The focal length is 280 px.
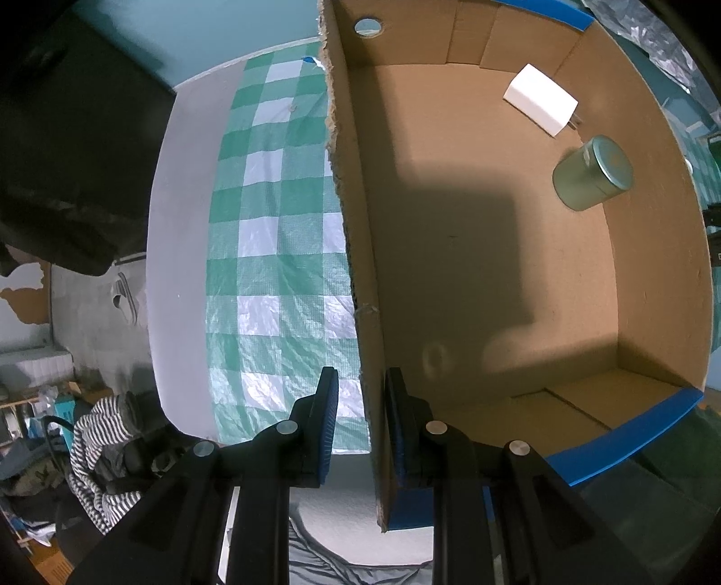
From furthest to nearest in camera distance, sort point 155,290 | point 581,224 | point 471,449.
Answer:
point 155,290 > point 581,224 > point 471,449

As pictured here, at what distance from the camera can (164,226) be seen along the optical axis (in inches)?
7.95

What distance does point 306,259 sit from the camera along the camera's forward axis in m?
0.189

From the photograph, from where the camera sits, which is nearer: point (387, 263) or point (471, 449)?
point (471, 449)

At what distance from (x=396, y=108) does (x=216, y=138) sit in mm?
161

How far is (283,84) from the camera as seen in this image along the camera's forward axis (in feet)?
0.620

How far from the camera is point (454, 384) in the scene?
0.180m

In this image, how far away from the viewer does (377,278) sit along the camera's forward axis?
18.3 centimetres

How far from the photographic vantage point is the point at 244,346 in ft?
0.640

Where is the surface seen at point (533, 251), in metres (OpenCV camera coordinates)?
(0.130, -0.038, 0.172)

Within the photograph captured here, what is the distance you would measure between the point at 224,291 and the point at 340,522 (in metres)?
0.593

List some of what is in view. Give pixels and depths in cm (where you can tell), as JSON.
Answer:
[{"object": "white charger block", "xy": [541, 106], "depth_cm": 14.4}, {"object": "green round tin", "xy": [590, 173]}, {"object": "cardboard box", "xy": [356, 225]}]

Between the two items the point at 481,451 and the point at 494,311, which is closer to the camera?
the point at 481,451

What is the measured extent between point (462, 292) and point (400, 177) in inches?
3.59

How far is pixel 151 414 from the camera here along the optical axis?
65.2 centimetres

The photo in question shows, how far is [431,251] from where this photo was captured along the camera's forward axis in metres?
0.180

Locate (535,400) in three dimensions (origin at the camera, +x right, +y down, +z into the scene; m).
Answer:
(0.127, 0.070, 0.159)

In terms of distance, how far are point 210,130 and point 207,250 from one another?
12.2cm
